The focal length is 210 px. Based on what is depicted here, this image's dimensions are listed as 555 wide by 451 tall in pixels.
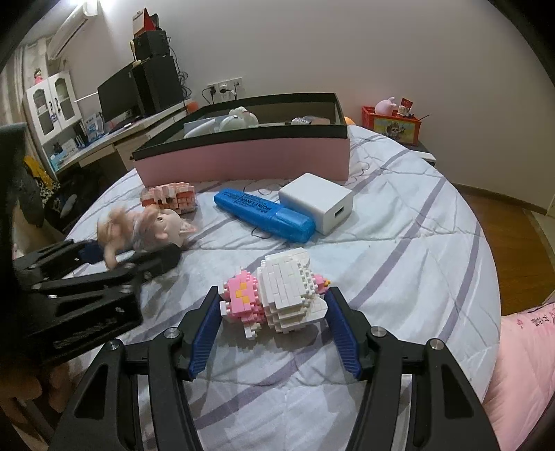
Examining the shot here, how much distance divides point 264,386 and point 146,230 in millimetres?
120

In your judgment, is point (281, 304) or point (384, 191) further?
point (384, 191)

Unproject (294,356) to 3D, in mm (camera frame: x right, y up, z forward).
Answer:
(11, -61, 97)

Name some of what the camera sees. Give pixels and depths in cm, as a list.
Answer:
- monitor [118,93]: 97.9 cm
- red bin [392,124]: 89.8 cm

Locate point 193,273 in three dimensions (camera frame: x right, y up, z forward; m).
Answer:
(-0.058, -0.026, 0.147)

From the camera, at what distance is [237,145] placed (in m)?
0.202

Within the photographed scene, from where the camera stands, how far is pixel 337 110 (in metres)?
0.266

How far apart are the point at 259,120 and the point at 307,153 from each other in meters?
0.241

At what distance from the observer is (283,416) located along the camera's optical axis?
0.074 m

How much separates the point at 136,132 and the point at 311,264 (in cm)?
118.4

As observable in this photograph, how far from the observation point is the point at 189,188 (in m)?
0.178

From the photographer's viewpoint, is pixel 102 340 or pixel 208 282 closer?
pixel 102 340

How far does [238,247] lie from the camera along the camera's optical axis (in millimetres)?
160

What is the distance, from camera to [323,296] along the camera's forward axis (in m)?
0.114

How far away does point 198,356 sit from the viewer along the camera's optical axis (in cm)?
6.9

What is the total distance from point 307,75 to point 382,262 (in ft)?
4.227

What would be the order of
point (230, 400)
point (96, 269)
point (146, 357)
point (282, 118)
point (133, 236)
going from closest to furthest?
point (146, 357)
point (230, 400)
point (133, 236)
point (96, 269)
point (282, 118)

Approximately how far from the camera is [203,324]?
81mm
